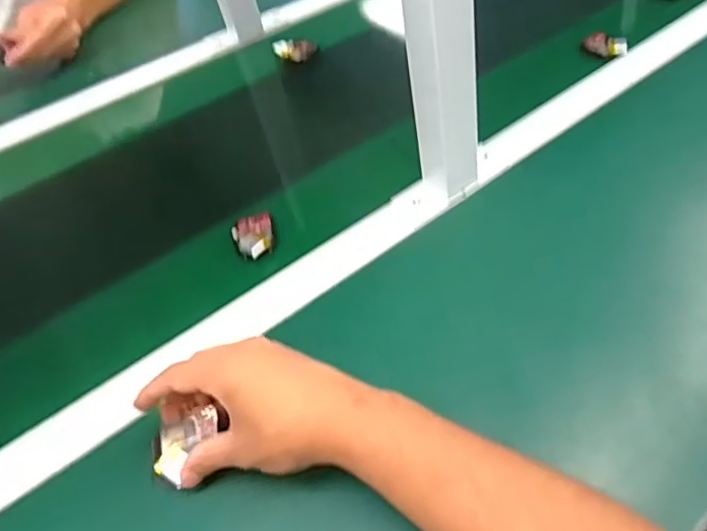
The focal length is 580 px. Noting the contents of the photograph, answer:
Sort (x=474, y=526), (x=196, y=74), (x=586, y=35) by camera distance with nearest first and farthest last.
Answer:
(x=474, y=526) → (x=586, y=35) → (x=196, y=74)

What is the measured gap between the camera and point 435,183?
54.0 centimetres

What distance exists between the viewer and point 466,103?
467 mm

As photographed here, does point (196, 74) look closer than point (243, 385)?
No

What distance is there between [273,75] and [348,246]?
427mm

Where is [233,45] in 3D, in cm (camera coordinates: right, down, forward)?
(-16.1, -30.1, 77.7)

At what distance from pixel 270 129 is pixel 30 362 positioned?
516 millimetres

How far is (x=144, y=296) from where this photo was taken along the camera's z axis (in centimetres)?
51.3

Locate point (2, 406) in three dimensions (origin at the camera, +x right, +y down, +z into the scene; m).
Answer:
(-0.259, 0.100, 0.489)

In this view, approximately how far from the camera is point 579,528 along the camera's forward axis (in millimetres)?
303

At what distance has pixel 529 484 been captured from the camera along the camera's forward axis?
322 millimetres

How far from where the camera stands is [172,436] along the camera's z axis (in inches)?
16.78

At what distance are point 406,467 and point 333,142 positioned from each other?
643 millimetres

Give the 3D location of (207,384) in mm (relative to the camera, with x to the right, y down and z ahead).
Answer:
(-86, 69, 378)

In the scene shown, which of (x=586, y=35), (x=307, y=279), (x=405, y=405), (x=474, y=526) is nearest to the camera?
(x=474, y=526)

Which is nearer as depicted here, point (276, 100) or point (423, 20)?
point (423, 20)

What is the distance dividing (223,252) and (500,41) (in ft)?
2.320

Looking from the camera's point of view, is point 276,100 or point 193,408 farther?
point 276,100

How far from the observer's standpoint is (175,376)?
15.52 inches

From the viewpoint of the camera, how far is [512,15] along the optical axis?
3.162ft

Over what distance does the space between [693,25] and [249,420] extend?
640 mm

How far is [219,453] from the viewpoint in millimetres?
386

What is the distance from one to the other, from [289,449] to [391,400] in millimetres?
65
